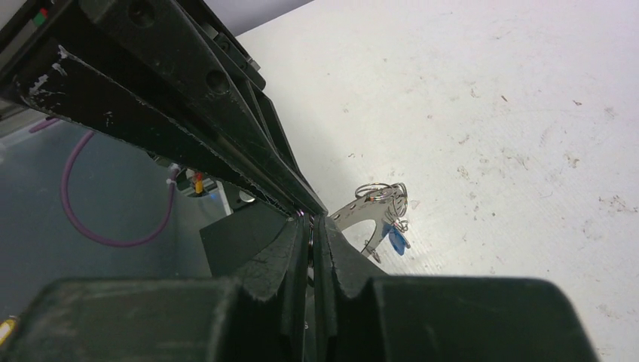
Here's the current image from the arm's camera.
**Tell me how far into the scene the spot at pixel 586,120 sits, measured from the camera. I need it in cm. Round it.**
Approx. 44 cm.

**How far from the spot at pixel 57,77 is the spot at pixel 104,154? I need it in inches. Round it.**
Approx. 22 in.

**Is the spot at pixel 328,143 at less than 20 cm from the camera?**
No.

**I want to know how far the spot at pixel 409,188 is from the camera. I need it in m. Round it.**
Approx. 0.44 m.

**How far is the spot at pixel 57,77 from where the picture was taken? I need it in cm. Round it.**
Approx. 10 cm.

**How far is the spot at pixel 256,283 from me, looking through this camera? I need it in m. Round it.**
Approx. 0.07 m.

